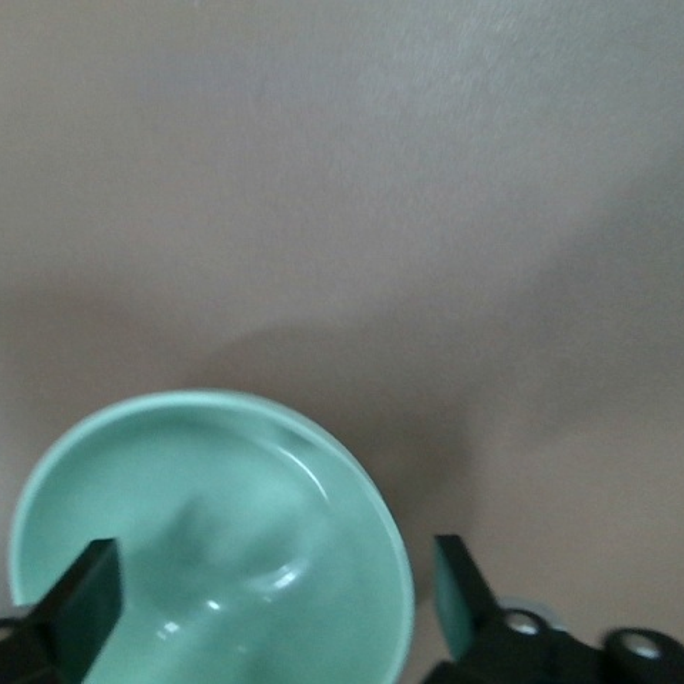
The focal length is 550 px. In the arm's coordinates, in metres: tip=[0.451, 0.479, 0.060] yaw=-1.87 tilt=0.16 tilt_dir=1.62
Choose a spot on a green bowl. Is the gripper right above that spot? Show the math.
Green bowl: at (265, 569)
Where the gripper would land: (301, 487)
Error right in the picture: about -0.015 m
Error up in the picture: about -0.033 m
Picture right, in the arm's axes = (cos(yaw), sin(yaw)) = (cos(-1.87), sin(-1.87)) = (-0.295, -0.956)
Picture up, in the arm's axes = (-sin(yaw), cos(yaw)) = (0.956, -0.295)
Move = error right * picture right + error up * picture up = -0.015 * (-0.295, -0.956) + (-0.033) * (0.956, -0.295) = (-0.027, 0.024) m
New position = tip + move = (0.451, 0.479) + (-0.027, 0.024) = (0.424, 0.503) m
Distance to move = sqrt((-0.027)^2 + 0.024^2) = 0.036 m
Lined up (within 0.02 m)? 0.036 >= 0.02, so no
